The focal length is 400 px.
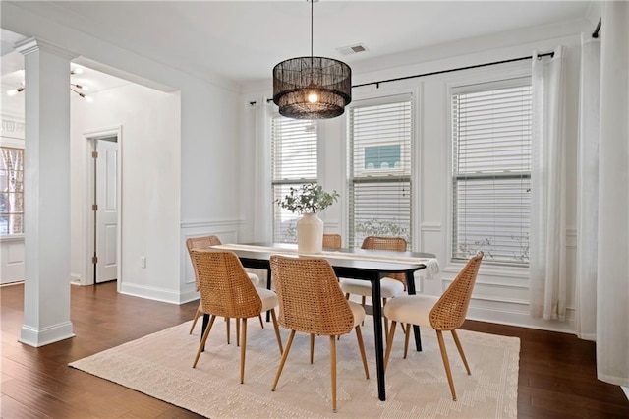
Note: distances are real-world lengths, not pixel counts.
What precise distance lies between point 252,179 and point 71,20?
8.58 ft

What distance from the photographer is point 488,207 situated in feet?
13.0

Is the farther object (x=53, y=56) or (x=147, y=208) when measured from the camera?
(x=147, y=208)

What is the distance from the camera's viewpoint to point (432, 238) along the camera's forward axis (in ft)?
13.7

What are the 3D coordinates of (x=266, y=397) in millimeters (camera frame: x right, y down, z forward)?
(-279, 1102, 2314)

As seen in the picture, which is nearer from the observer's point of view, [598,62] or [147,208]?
[598,62]

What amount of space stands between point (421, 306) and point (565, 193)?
196 centimetres

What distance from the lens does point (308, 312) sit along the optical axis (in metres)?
2.27

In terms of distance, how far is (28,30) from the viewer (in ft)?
10.3

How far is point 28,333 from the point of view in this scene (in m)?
3.22

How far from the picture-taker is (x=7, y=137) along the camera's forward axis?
5715 millimetres

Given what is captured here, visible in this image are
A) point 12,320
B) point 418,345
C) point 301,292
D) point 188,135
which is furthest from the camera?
point 188,135

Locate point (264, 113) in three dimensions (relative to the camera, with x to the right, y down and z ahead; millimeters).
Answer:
(-646, -1247, 5141)

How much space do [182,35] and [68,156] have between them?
157cm

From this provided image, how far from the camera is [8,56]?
3.50m

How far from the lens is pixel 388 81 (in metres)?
4.37

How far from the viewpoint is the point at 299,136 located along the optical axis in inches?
201

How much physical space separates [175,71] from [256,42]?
3.65ft

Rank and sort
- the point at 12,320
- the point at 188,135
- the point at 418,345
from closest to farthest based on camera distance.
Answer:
the point at 418,345 → the point at 12,320 → the point at 188,135

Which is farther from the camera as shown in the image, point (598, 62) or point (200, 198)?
point (200, 198)

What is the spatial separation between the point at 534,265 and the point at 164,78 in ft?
13.8

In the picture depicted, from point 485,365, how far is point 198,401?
194cm

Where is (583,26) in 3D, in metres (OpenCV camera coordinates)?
(2.37, -1.62, 3.48)
